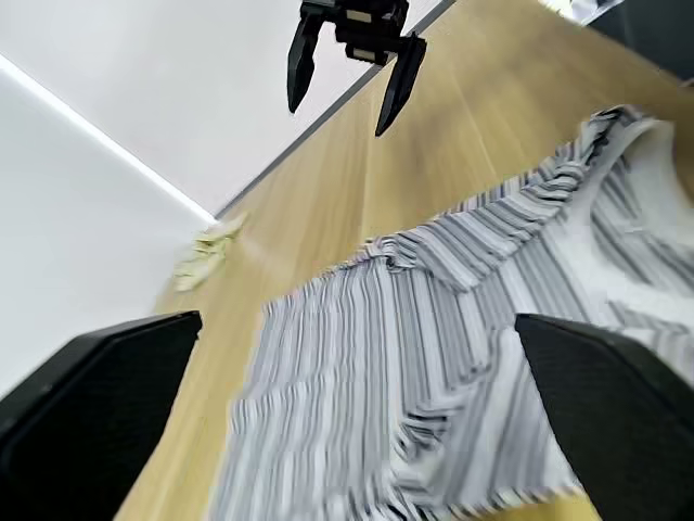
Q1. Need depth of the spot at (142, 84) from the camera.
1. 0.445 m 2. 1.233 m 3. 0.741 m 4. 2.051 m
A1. 3. 0.741 m

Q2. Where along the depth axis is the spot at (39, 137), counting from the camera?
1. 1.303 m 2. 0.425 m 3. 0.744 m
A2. 3. 0.744 m

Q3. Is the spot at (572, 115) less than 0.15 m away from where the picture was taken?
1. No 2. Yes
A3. 1. No

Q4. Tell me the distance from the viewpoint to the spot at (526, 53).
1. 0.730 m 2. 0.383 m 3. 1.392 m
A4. 2. 0.383 m

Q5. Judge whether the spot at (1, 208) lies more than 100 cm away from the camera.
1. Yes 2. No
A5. 2. No

